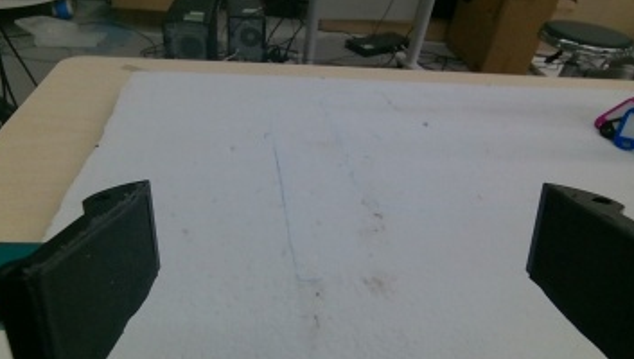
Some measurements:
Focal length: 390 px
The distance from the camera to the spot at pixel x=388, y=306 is 20.1 centimetres.
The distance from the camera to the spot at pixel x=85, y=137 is 31.1 centimetres.
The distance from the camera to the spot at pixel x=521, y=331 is 20.0 centimetres.
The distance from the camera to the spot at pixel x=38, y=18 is 217.2 centimetres.
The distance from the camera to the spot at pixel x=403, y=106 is 38.6 centimetres.
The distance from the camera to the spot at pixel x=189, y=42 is 140.8 centimetres.
